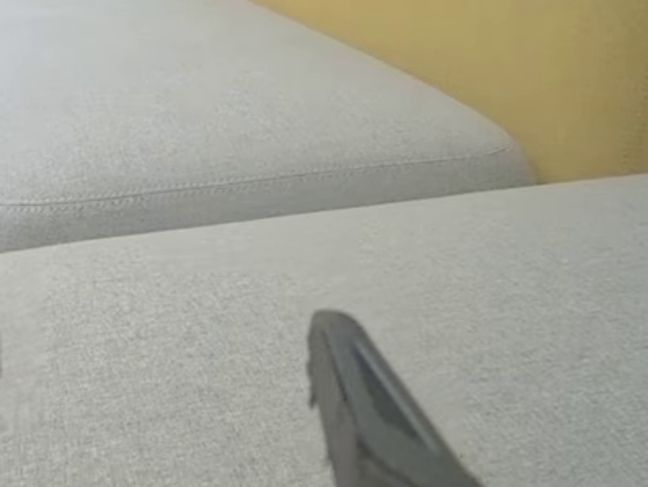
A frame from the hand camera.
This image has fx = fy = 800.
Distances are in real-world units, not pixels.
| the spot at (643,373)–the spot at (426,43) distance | 0.741 metres |
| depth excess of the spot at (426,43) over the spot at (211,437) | 0.737 metres |
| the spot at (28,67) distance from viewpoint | 0.902 metres |
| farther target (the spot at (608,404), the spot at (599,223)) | the spot at (599,223) |
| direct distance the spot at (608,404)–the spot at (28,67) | 0.766 metres |
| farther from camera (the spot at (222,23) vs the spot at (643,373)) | the spot at (222,23) |
